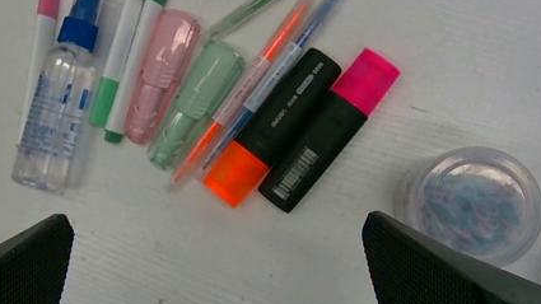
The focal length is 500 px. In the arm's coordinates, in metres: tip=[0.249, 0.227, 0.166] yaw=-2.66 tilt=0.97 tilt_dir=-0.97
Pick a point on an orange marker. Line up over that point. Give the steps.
Orange marker: at (292, 23)
Spot straight below the gripper: (264, 206)
Error right in the image ≈ 0.018 m
Error up in the image ≈ 0.110 m
Image right, in the arm's axes = (cos(yaw), sin(yaw)) = (cos(-2.66), sin(-2.66)) = (-0.886, -0.463)
Image up, in the arm's axes = (-sin(yaw), cos(yaw)) = (0.463, -0.886)
Move = error right * image right + error up * image up = 0.018 * (-0.886, -0.463) + 0.110 * (0.463, -0.886) = (0.035, -0.106) m
New position = tip + move = (0.249, 0.227) + (0.035, -0.106) = (0.284, 0.121) m
Distance to move = sqrt(0.035^2 + (-0.106)^2) = 0.112 m
Lined up before moving (within 0.02 m)? 0.112 >= 0.02, so no
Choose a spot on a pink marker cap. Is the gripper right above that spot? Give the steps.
Pink marker cap: at (368, 78)
Spot straight below the gripper: (264, 206)
Error right in the image ≈ 0.061 m
Error up in the image ≈ 0.073 m
Image right, in the arm's axes = (cos(yaw), sin(yaw)) = (cos(-2.66), sin(-2.66)) = (-0.886, -0.463)
Image up, in the arm's axes = (-sin(yaw), cos(yaw)) = (0.463, -0.886)
Move = error right * image right + error up * image up = 0.061 * (-0.886, -0.463) + 0.073 * (0.463, -0.886) = (-0.020, -0.093) m
New position = tip + move = (0.249, 0.227) + (-0.020, -0.093) = (0.229, 0.134) m
Distance to move = sqrt((-0.020)^2 + (-0.093)^2) = 0.095 m
Lined up (within 0.02 m)? 0.095 >= 0.02, so no
